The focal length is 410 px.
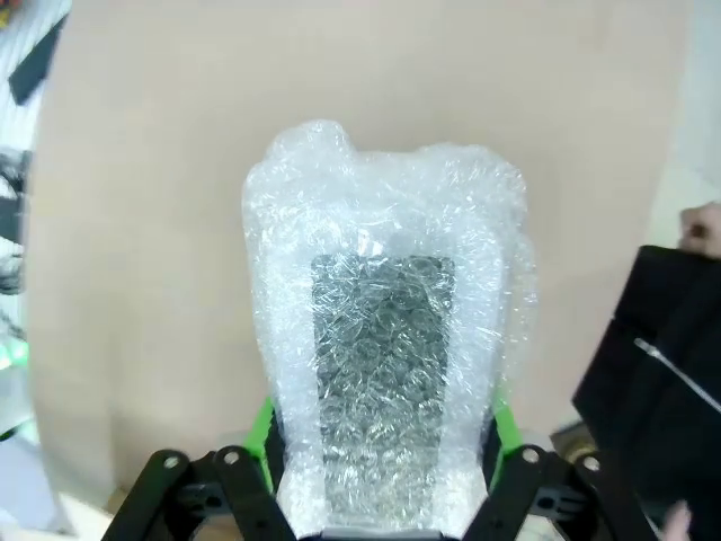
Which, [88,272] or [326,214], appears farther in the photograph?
[88,272]

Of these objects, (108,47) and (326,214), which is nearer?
(326,214)

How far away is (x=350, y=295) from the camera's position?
10.6 cm

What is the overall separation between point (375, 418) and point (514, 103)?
0.29 metres

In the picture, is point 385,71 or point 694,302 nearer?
point 385,71

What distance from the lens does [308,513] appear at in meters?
0.13

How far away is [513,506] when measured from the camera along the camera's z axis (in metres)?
0.07

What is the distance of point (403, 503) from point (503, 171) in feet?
0.36

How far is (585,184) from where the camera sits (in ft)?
1.03

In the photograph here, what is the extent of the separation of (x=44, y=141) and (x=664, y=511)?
748 mm

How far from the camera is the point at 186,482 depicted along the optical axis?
89 mm

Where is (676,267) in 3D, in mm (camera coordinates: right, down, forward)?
(421, -17, 430)

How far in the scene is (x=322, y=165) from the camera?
0.11m

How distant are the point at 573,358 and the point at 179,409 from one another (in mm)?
403

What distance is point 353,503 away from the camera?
0.12 metres

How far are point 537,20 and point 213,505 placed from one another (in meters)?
0.38

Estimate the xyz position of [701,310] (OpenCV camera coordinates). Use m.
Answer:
(0.376, 0.033, 0.337)

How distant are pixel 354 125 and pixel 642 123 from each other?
0.875ft

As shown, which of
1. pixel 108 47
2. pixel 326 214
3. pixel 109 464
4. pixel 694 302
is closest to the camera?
pixel 326 214

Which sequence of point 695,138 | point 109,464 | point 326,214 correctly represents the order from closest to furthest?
1. point 326,214
2. point 109,464
3. point 695,138

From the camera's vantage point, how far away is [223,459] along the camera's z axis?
0.314 feet

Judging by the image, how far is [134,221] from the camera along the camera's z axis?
331mm

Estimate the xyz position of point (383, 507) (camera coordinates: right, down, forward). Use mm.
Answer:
(8, 77, 124)
